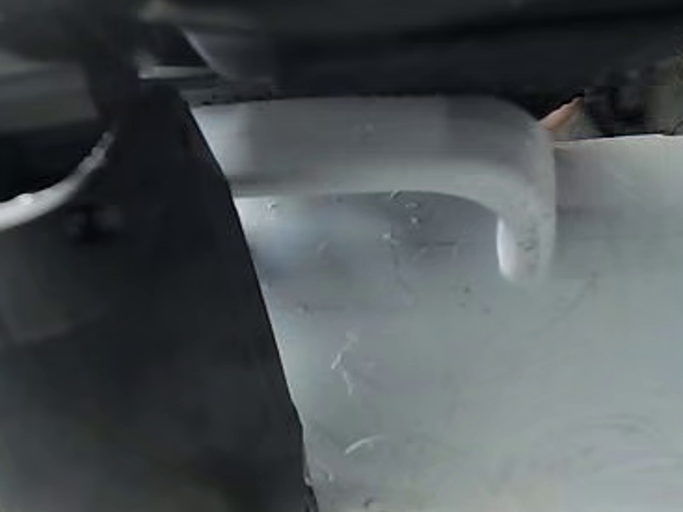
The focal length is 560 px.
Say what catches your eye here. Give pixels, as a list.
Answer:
- pale grey cup (551, 388)

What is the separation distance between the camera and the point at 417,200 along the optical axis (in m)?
0.076

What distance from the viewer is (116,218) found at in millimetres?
49

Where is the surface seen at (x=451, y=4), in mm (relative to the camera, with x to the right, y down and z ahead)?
(9, -21, 49)

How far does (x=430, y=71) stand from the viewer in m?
0.059

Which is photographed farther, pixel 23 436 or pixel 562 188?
pixel 562 188

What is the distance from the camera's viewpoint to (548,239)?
7.2cm

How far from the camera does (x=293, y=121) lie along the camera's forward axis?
67 millimetres

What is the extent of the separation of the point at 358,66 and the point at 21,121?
0.031 metres

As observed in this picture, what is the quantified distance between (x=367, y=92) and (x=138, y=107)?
2.5cm

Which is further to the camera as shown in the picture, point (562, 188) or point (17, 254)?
point (562, 188)

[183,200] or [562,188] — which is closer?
[183,200]

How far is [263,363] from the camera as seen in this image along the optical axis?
62mm

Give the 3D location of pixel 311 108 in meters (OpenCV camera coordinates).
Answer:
(-0.004, -0.017, 0.067)

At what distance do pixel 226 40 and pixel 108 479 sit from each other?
0.045 metres

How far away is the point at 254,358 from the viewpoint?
0.198 feet

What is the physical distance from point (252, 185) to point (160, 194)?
0.015 meters

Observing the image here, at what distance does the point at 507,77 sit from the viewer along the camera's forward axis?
2.39 inches
